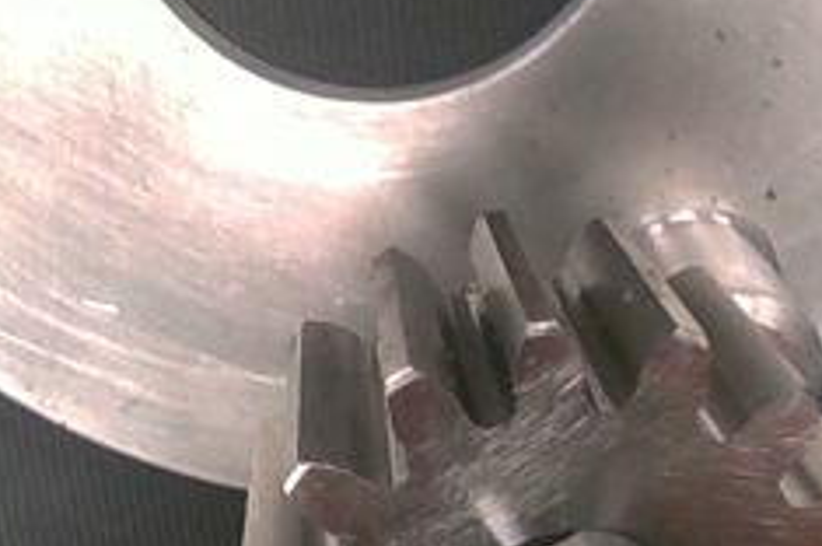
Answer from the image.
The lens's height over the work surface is 0.13 m.
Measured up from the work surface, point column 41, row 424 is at 0.00 m.
